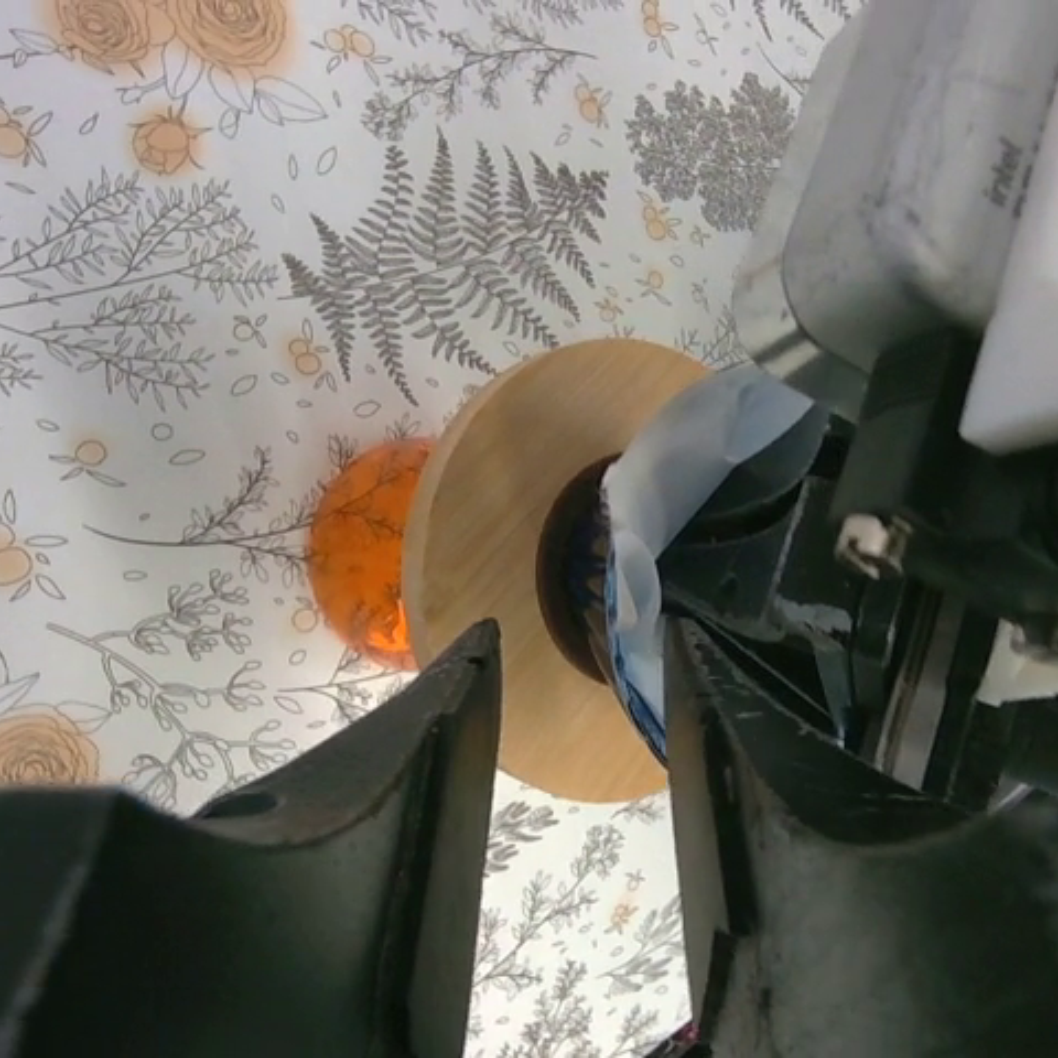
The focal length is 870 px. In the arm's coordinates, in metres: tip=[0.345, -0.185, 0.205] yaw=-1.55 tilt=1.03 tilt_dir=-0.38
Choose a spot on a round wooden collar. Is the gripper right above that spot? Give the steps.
Round wooden collar: pixel (569, 408)
Where the gripper would land: (287, 608)
Offset right in the image ≈ 0.031 m
Offset up in the image ≈ 0.053 m
Image right, in the arm's axes = (cos(yaw), sin(yaw)) = (cos(-1.55), sin(-1.55)) = (0.021, -1.000)
Image up, in the arm's axes = (-sin(yaw), cos(yaw)) = (1.000, 0.021)
Move = offset right × image right + offset up × image up = 0.031 × (0.021, -1.000) + 0.053 × (1.000, 0.021) = (0.054, -0.030) m
Target = tip + move = (0.345, -0.185) + (0.054, -0.030) = (0.399, -0.215) m
Length of the move = √(0.054² + (-0.030)²) = 0.062 m
Lined up (within 0.02 m)? 0.062 ≥ 0.02, so no
